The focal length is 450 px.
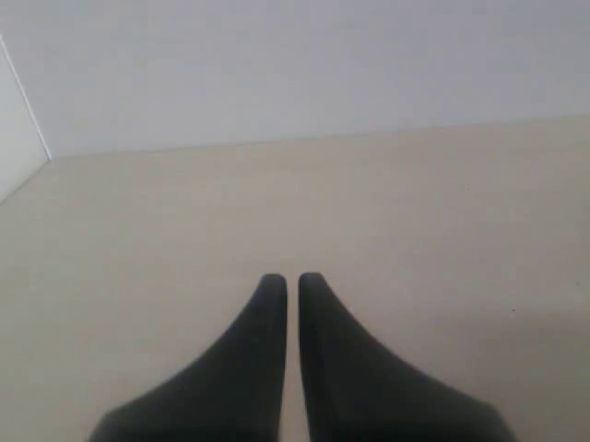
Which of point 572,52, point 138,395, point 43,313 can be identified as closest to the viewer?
point 138,395

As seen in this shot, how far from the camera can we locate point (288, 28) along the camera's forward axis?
60.5 cm

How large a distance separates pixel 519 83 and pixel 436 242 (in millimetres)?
322

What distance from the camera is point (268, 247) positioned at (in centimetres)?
46.6

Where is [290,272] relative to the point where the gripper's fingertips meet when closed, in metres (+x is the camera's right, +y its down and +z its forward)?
(-0.004, 0.036, 0.307)

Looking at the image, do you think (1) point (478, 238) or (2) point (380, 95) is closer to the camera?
(1) point (478, 238)

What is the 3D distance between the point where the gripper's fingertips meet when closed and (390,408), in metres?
0.064

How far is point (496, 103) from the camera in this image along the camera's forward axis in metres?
0.643

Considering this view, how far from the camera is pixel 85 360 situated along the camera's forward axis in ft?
1.189

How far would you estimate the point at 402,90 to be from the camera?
0.643m

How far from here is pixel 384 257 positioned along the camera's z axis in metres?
0.429

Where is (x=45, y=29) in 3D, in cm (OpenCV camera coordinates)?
(-34.0, -23.6, 63.0)

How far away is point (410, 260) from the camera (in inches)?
16.61

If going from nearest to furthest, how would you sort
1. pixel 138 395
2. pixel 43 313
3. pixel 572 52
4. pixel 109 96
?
1. pixel 138 395
2. pixel 43 313
3. pixel 572 52
4. pixel 109 96

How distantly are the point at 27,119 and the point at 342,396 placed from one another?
77.1 centimetres

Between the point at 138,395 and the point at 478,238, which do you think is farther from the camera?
the point at 478,238

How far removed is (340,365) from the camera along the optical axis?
2.84 inches

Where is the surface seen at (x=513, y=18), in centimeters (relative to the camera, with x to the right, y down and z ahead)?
(27.9, -23.0, 57.9)

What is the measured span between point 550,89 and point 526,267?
0.346m

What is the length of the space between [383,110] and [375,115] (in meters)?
0.012

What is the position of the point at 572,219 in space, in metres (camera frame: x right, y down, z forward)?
(0.271, 0.019, 0.445)

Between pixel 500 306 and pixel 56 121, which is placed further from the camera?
pixel 56 121

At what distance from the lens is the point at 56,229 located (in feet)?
1.786

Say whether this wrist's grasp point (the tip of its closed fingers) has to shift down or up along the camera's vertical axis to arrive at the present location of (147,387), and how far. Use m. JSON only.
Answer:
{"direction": "down", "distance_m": 0.104}

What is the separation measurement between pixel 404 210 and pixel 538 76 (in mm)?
301

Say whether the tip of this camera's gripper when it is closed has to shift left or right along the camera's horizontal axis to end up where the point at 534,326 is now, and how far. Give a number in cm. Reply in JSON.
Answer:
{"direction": "right", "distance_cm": 17.7}

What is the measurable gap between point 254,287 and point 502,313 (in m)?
0.206
